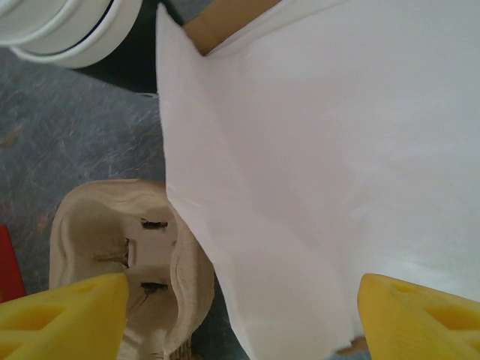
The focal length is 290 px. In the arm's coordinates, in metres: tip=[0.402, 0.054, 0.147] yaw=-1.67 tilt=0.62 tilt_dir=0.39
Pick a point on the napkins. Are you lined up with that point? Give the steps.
Napkins: pixel (322, 135)
Spot straight below the gripper: (255, 277)
Error right in the image ~ 0.020 m
Error up in the image ~ 0.068 m
Image right, in the arm's axes = (cos(yaw), sin(yaw)) = (cos(-1.67), sin(-1.67)) = (-0.099, -0.995)
Image up, in the arm's axes = (-sin(yaw), cos(yaw)) = (0.995, -0.099)
Move = error right * image right + error up * image up = 0.020 * (-0.099, -0.995) + 0.068 * (0.995, -0.099) = (0.066, -0.027) m
Target = tip + move = (0.402, 0.054) + (0.066, -0.027) = (0.468, 0.027) m
Distance to move = sqrt(0.066**2 + (-0.027)**2) = 0.071 m
Lined up (within 0.02 m)? 0.071 >= 0.02, so no
